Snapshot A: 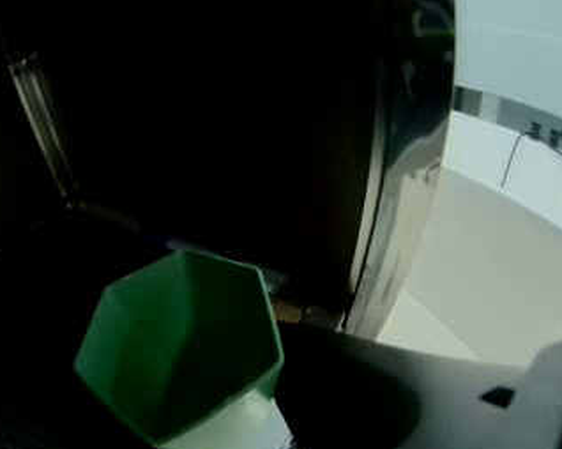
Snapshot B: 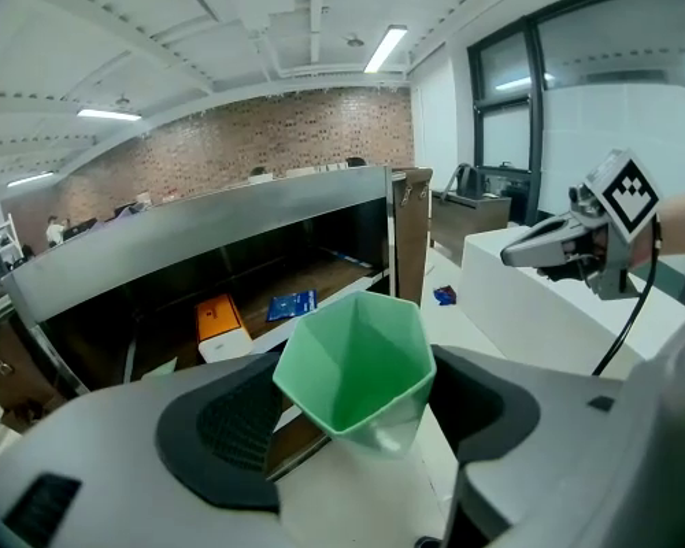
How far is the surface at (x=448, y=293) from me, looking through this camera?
1.654 m

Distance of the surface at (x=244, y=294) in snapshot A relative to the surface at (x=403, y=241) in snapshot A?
0.096 m

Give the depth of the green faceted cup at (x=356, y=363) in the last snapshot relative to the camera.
0.109 m

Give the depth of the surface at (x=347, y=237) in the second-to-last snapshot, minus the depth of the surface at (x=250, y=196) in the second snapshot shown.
-0.111 m

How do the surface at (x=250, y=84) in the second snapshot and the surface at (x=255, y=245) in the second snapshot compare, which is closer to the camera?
the surface at (x=255, y=245) in the second snapshot

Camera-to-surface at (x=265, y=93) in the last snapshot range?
2.601 m

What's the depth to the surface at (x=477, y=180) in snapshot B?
1.745 m

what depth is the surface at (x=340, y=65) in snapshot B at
2.274 m

